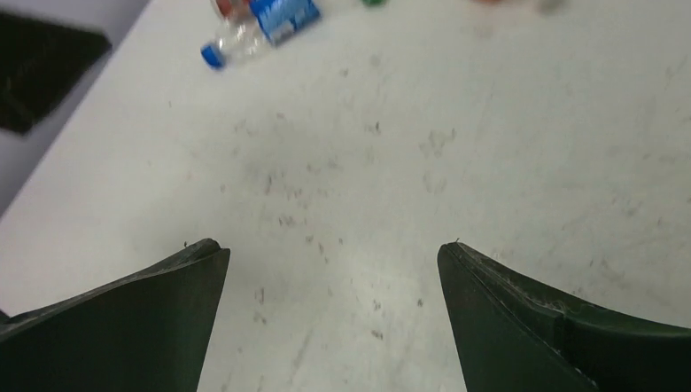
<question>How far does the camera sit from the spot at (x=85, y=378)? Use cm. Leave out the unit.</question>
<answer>6.6</answer>
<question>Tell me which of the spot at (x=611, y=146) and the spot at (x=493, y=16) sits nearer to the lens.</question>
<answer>spot at (x=611, y=146)</answer>
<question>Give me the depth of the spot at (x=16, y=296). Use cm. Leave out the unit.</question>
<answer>48.0</answer>
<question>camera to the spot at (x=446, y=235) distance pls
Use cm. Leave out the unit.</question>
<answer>34.0</answer>
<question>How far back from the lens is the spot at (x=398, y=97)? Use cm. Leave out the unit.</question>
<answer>42.2</answer>
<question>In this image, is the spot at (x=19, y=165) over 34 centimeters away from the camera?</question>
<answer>yes</answer>
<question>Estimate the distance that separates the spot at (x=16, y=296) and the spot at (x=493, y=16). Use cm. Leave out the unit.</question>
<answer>67.4</answer>
